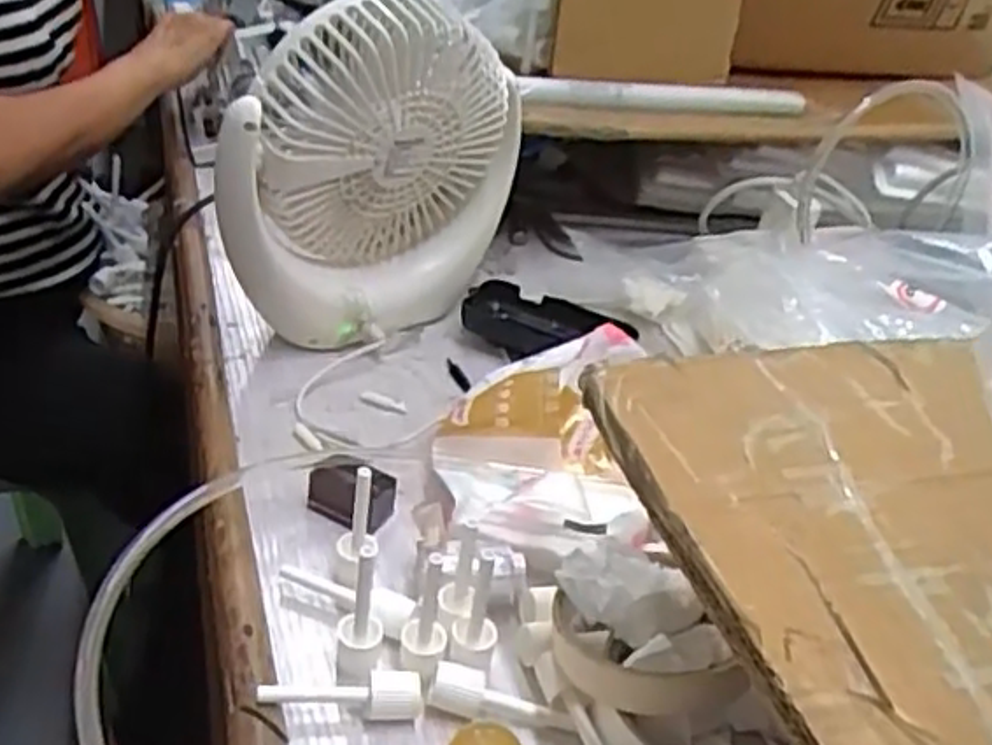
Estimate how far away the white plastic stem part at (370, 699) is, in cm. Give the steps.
Edges: (256, 695), (423, 695)
Physical size ≈ 6.6 cm
Size in pixels = 423 - 256 = 167 px
Focal length ≈ 1000 px
Depth = focal length * physical size / size in pixels = 1000 * 6.6 / 167 = 39.5 cm
